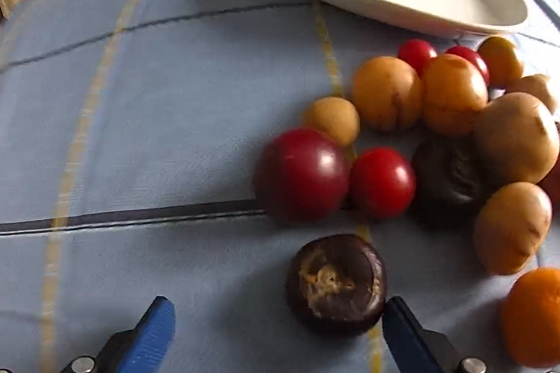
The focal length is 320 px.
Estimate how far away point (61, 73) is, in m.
0.188
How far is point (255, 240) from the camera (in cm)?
14.0
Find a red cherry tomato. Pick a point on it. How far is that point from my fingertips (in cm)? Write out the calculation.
Where the fingertips would meet: at (276, 302), depth ~ 13.1 cm
Red cherry tomato: at (383, 183), depth ~ 12.3 cm
Forward = object depth - fingertip depth = 12.3 - 13.1 = -0.8 cm
Right of the fingertips ~ 4.3 cm
Down from the fingertips ~ -4.9 cm
Straight-line distance = sqrt(forward**2 + right**2 + down**2) = sqrt((-0.8)**2 + 4.3**2 + (-4.9)**2) = 6.6 cm
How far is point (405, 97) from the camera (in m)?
0.135
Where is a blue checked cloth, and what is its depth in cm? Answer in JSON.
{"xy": [133, 136], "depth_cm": 16.3}
